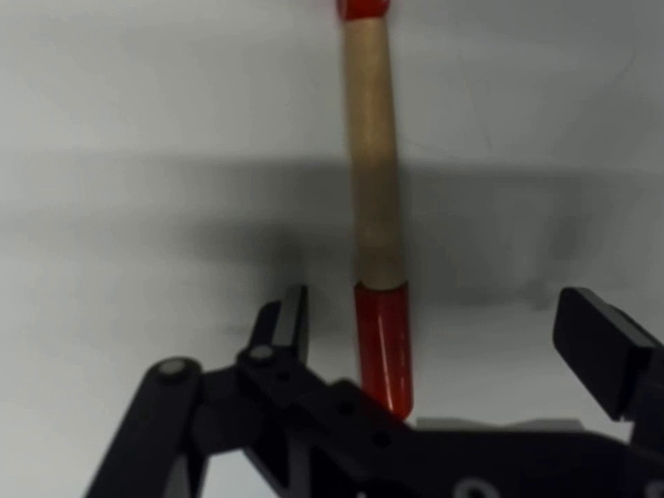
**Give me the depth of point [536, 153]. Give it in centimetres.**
about 15.9 centimetres

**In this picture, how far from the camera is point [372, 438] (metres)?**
about 0.084 metres

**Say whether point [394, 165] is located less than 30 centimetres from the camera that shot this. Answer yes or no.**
yes

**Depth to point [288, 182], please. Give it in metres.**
about 0.148 metres

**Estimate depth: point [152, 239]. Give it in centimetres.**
about 14.6 centimetres

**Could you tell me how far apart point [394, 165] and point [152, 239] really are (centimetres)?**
about 7.3 centimetres

